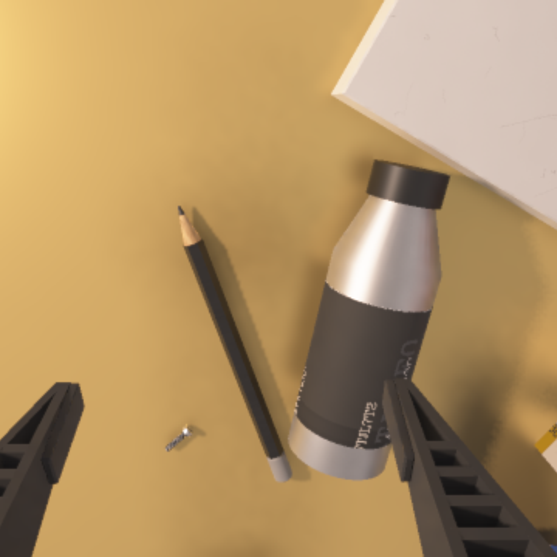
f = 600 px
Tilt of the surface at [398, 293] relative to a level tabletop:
3 degrees
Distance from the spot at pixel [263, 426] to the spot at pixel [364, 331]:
3 inches
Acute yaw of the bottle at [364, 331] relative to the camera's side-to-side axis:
78 degrees
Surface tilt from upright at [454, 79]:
90 degrees
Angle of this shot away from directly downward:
17 degrees
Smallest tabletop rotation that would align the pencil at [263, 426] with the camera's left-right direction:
71 degrees
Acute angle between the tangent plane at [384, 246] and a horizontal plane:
30 degrees
